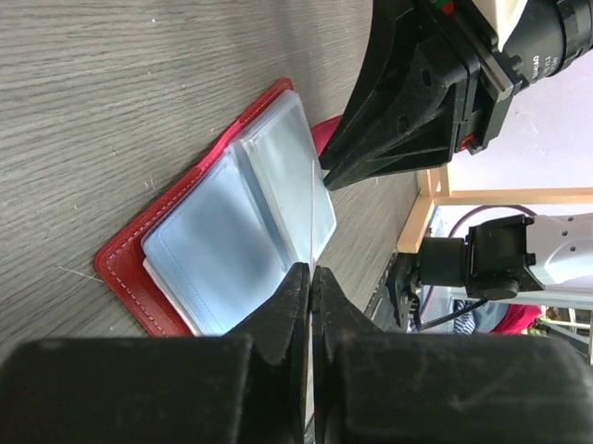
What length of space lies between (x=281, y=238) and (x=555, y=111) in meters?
0.627

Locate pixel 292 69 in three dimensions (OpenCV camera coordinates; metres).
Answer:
(-0.002, -0.095, 0.251)

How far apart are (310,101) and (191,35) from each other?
0.371 feet

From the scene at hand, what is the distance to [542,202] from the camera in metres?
0.492

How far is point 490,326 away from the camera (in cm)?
90.2

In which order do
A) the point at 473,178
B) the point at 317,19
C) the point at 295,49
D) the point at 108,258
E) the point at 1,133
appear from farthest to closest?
the point at 473,178
the point at 317,19
the point at 295,49
the point at 108,258
the point at 1,133

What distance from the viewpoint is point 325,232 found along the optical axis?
0.853ft

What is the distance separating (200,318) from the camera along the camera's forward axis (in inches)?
6.59

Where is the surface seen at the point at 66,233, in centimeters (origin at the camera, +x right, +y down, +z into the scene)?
(-7.1, 0.4, 12.7)

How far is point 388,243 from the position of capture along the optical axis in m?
0.439

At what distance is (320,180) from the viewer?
0.833ft

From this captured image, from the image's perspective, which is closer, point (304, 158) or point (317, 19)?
point (304, 158)

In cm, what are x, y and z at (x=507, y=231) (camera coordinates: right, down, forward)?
(23.6, 1.1, 43.5)

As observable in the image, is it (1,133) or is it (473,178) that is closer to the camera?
(1,133)

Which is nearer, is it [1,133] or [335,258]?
[1,133]

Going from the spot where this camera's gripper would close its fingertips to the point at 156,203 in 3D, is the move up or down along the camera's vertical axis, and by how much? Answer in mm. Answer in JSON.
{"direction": "up", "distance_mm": 26}

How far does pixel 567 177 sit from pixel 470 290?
38.0 centimetres

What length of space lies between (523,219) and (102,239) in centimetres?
43.0

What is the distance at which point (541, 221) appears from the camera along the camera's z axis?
1.361ft

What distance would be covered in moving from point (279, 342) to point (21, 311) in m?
0.084

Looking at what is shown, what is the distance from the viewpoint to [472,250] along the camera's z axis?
18.21 inches

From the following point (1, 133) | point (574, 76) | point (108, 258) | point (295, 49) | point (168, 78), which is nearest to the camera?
point (1, 133)

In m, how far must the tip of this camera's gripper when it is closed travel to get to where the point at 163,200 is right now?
0.062

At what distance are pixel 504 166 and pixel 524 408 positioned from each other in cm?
77.8

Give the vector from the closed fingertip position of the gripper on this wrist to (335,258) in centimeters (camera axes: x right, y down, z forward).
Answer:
(2.6, 1.0, 16.2)

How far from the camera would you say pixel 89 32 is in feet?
0.438

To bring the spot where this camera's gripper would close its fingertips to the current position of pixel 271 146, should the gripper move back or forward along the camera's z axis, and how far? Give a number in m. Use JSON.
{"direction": "forward", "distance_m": 0.053}
